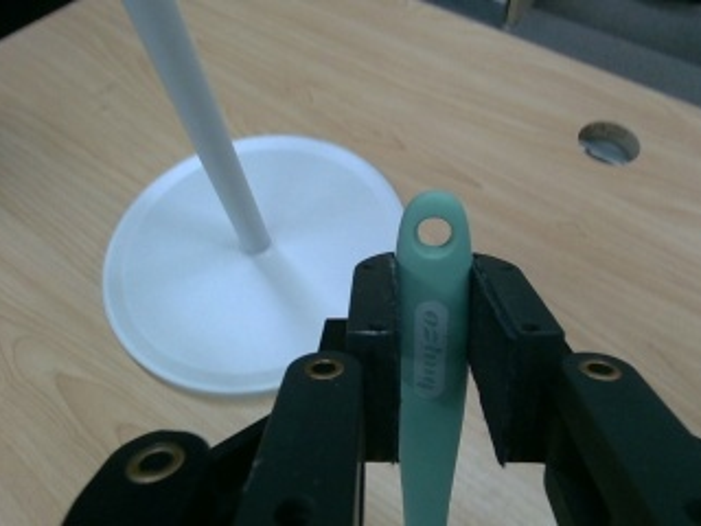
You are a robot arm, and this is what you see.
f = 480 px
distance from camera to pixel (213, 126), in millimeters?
Estimated at 241 millimeters.

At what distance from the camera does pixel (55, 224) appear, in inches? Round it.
The depth is 15 inches.

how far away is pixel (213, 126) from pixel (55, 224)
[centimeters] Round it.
About 20 centimeters.

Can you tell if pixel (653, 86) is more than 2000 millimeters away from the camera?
No.

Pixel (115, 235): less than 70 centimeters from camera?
Yes.

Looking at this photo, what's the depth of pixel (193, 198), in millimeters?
The depth is 361 millimeters.

